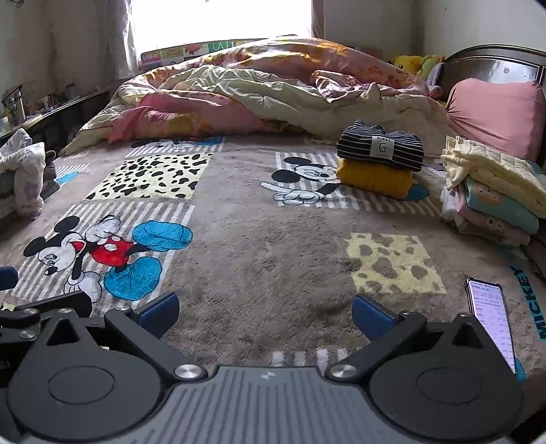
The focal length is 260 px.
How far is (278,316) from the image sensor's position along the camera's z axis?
0.293 m

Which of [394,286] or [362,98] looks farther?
[362,98]

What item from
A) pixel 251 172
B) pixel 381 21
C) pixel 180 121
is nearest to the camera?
pixel 251 172

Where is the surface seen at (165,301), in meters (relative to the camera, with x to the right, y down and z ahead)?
(-0.053, 0.039, 0.119)

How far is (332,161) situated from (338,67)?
496 millimetres

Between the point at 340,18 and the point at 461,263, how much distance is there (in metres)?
1.784

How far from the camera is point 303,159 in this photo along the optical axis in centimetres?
67.2

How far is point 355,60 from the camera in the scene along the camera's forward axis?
86.4cm

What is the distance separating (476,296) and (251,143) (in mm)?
700

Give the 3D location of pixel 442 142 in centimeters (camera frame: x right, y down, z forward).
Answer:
(61.7, -29.3, 78.5)

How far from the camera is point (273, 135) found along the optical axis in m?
0.848

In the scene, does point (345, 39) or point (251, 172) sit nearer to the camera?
point (251, 172)

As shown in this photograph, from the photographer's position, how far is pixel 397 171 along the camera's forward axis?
492 mm

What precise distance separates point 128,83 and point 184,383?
1.449 m

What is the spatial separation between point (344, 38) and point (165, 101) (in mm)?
1328

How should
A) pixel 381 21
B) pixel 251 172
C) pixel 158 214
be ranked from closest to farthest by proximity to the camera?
pixel 158 214 → pixel 251 172 → pixel 381 21

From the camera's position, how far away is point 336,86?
2.548ft

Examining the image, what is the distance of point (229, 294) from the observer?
0.321 metres

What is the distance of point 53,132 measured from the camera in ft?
5.157

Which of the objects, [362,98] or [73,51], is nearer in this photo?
[362,98]

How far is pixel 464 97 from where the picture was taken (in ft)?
2.739

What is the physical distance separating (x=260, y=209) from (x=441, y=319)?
13.81 inches

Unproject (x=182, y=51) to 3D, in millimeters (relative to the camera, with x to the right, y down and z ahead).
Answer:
(-612, -1191, 1475)
